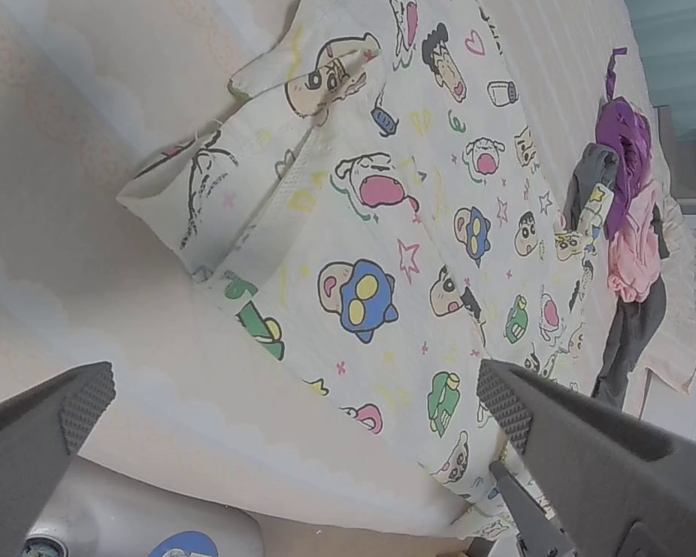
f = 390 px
Q1. Depth of the spot at pixel (464, 319) from the viewer? No need to be exact.
A1. Around 28 cm.

Q2. Tell me the distance from the viewpoint to the spot at pixel (279, 359). No need to be exact.
A2. Around 19 cm.

Q3. need distance the spot at pixel (258, 158) to the spot at pixel (272, 59)
No need to be exact.
A3. approx 5 cm

